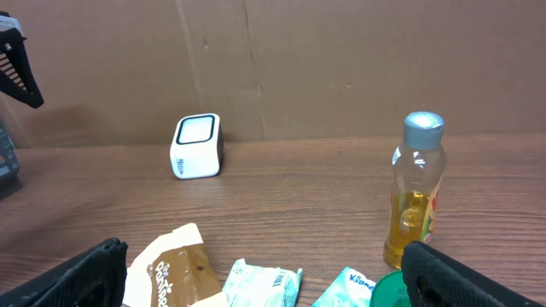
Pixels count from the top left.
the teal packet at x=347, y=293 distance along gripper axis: 10.0 cm
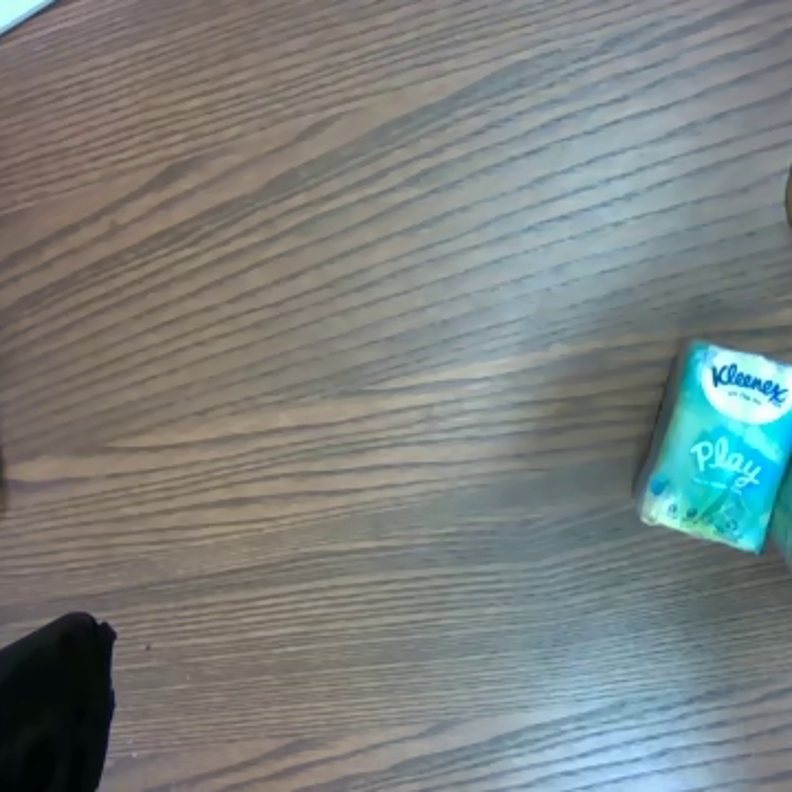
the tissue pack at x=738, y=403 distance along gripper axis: 16.9 cm
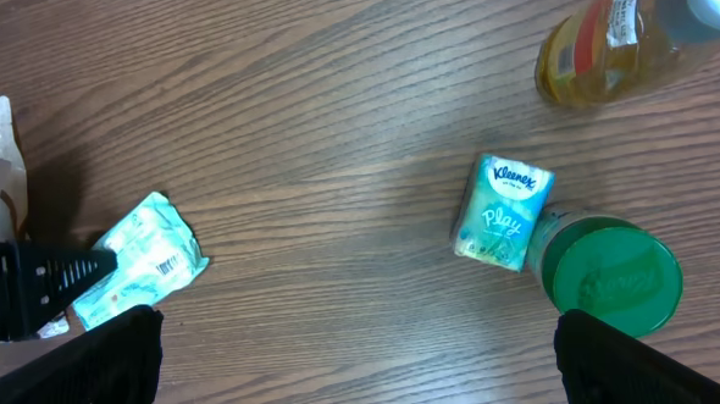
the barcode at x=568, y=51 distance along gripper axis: 16.0 cm
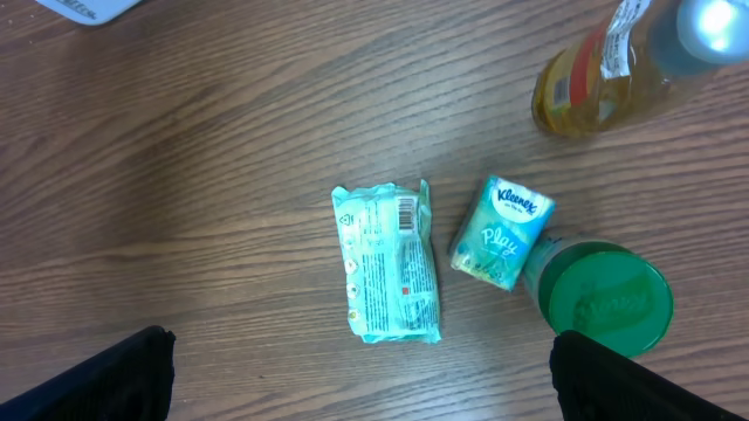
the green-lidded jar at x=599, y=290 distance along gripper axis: 10.4 cm
